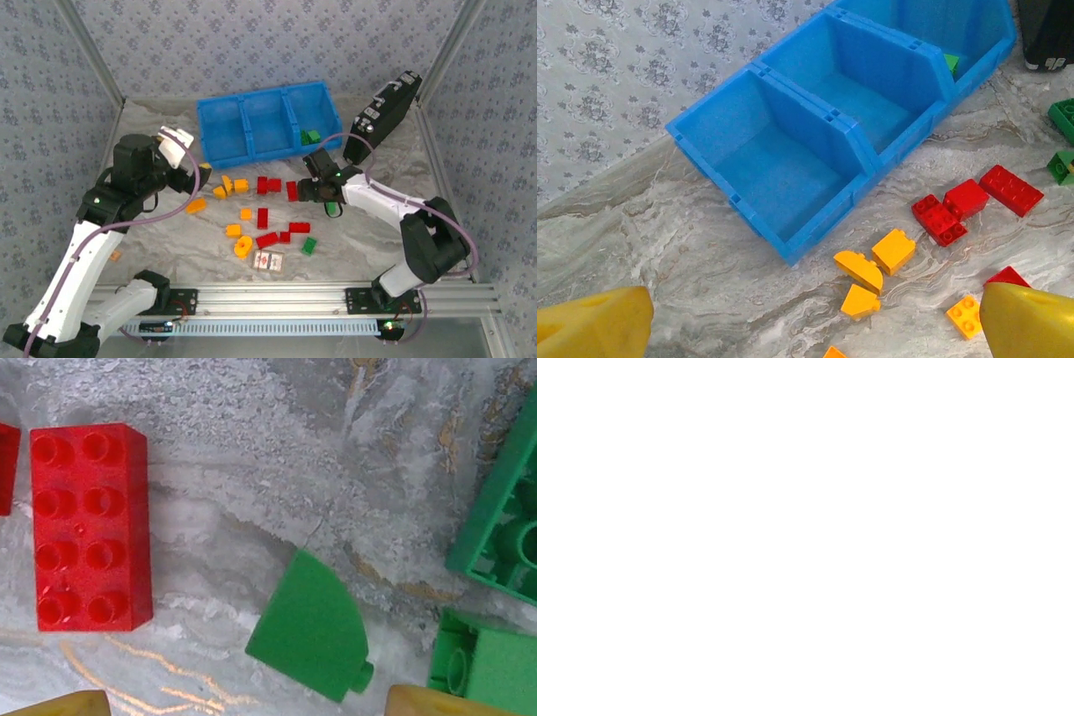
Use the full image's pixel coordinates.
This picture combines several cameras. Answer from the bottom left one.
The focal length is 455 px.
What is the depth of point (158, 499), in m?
0.15
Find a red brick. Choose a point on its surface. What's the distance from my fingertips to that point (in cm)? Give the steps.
Where the fingertips would meet: pixel (248, 710), depth ≈ 9.3 cm
Red brick: pixel (89, 528), depth ≈ 13.8 cm
Ahead = object depth − fingertip depth = 13.8 − 9.3 = 4.5 cm
Right of the fingertips ≈ -4.8 cm
Down from the fingertips ≈ -3.9 cm
Straight-line distance = √(ahead² + right² + down²) = √(4.5² + (-4.8)² + (-3.9)²) = 7.6 cm
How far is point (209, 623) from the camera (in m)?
0.15
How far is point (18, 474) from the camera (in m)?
0.16
